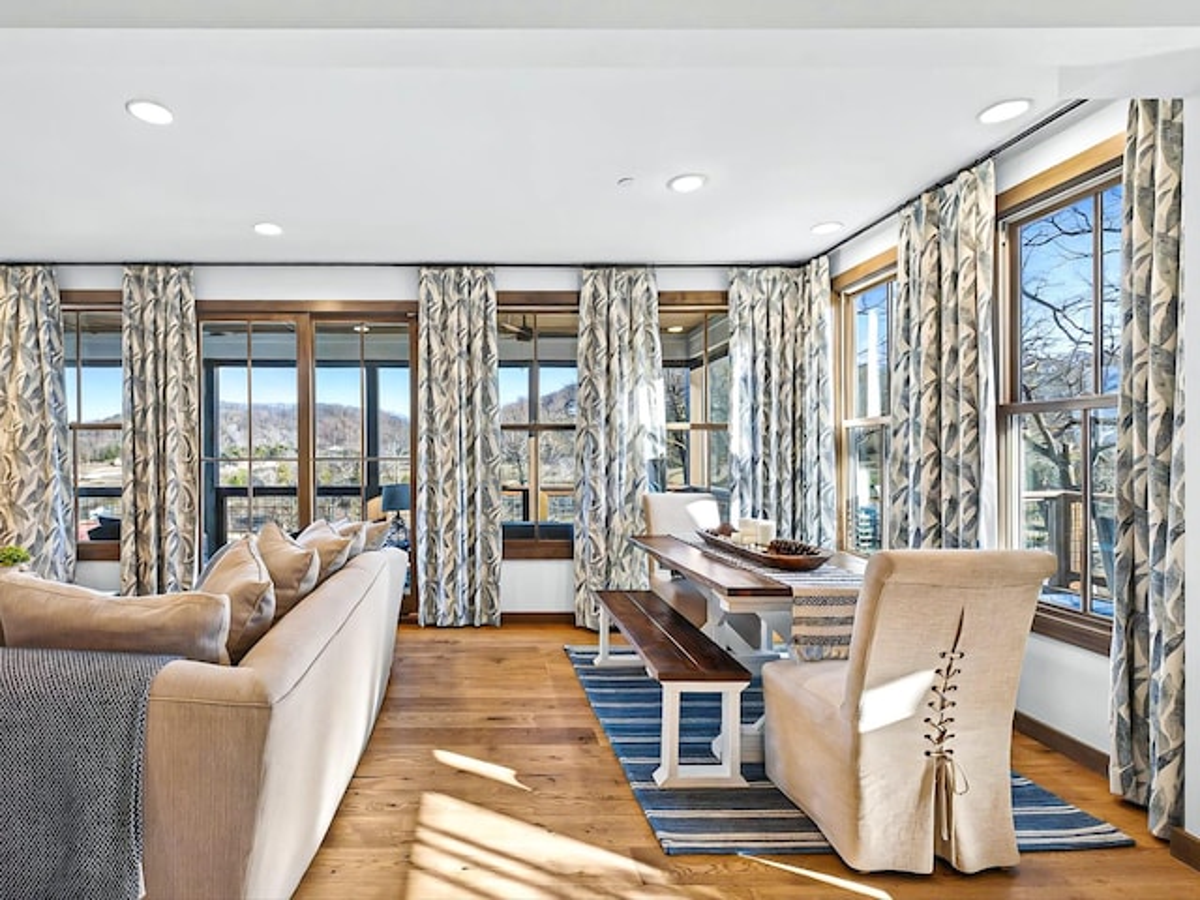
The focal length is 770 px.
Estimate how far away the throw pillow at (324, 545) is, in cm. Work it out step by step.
Edges: (309, 525), (340, 568)
Real size ≈ 21.1 cm
Apparent size = √((340 − 309)² + (568 − 525)²) = 53 px
Distance = focal length × real size / apparent size = 770 × 21.1 / 53 = 306.5 cm
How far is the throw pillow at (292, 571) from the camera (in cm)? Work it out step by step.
Edges: (268, 522), (291, 609)
Real size ≈ 29.8 cm
Apparent size = √((291 − 268)² + (609 − 522)²) = 90 px
Distance = focal length × real size / apparent size = 770 × 29.8 / 90 = 255.0 cm
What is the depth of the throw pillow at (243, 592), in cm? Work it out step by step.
Edges: (219, 549), (261, 638)
Real size ≈ 26.6 cm
Apparent size = √((261 − 219)² + (638 − 549)²) = 98 px
Distance = focal length × real size / apparent size = 770 × 26.6 / 98 = 209.0 cm
